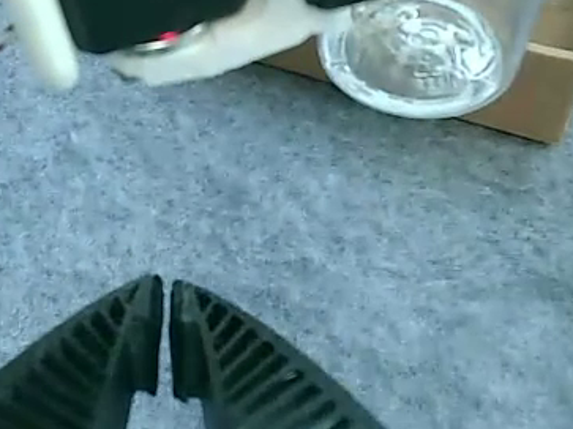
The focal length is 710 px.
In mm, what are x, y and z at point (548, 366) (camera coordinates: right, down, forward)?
(76, 44, 222)

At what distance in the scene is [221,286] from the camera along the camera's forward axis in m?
0.238

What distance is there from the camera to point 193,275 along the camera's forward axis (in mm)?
241

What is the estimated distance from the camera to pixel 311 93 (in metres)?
0.300

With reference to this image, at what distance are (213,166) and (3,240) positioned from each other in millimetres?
82

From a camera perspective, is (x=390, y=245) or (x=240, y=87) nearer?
(x=390, y=245)

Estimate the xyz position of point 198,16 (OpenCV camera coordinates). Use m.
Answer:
(-0.011, -0.024, 0.085)

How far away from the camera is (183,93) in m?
0.301

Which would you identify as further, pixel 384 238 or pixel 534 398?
pixel 384 238

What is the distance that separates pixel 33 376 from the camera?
0.099 m

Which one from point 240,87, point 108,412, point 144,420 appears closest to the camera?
point 108,412

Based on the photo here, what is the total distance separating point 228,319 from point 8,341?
13.6 cm

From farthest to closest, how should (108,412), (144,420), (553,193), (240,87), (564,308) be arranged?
(240,87)
(553,193)
(564,308)
(144,420)
(108,412)

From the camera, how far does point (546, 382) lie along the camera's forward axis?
21.9 cm

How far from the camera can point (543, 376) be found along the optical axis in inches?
8.65

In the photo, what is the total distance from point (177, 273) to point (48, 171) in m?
0.074

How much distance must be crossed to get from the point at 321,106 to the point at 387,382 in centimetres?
12.3

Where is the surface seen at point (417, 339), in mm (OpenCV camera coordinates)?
(40, 38, 226)

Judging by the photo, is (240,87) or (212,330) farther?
(240,87)

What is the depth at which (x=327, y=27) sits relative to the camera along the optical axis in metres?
0.088

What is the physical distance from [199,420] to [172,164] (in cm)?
10.4

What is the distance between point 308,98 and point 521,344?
12.9 cm

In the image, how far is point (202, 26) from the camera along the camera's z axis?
0.088m
